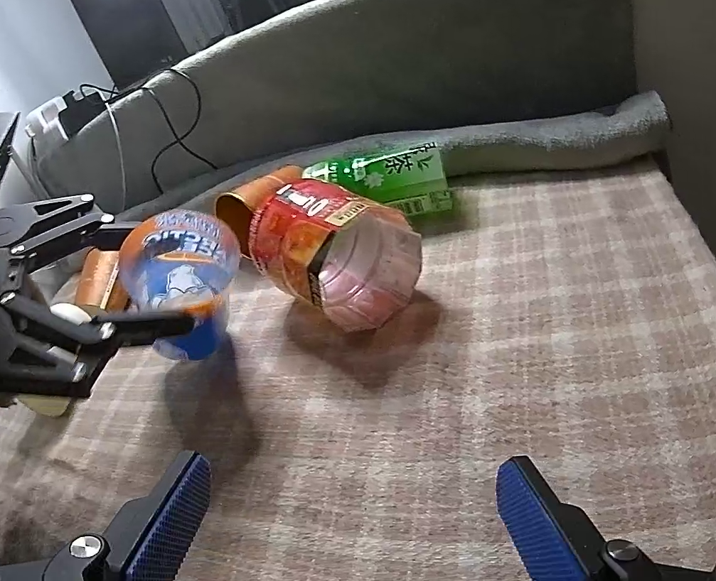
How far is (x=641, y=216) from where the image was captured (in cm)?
27.6

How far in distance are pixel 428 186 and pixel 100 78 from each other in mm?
830

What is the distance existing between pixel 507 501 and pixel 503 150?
0.322m

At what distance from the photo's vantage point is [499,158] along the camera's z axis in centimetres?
36.3

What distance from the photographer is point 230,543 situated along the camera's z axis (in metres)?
0.191

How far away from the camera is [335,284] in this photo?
24.7 cm

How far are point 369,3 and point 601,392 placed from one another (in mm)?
379

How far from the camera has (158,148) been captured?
0.514m

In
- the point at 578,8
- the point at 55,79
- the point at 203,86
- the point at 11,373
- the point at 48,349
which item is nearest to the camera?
the point at 11,373

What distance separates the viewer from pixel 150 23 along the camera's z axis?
3.193 ft

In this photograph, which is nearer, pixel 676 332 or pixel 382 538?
pixel 382 538

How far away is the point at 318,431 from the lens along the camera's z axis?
23.1 centimetres

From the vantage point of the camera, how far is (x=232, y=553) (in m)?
0.186

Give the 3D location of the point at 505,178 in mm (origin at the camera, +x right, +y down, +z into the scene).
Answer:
(132, -103, 372)

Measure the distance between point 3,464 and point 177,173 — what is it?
41.5cm

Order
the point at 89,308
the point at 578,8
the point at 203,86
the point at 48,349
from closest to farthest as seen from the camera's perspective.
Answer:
the point at 48,349, the point at 578,8, the point at 89,308, the point at 203,86

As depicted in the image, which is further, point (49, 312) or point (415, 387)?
point (415, 387)

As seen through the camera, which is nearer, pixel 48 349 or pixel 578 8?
pixel 48 349

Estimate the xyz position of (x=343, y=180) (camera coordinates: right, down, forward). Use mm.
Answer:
(-12, -88, 343)

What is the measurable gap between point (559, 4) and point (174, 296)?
0.395 metres

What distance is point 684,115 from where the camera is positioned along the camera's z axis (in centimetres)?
32.9

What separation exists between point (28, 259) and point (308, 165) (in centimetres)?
29.0

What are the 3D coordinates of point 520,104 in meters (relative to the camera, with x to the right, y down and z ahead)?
(0.158, -0.188, 0.385)
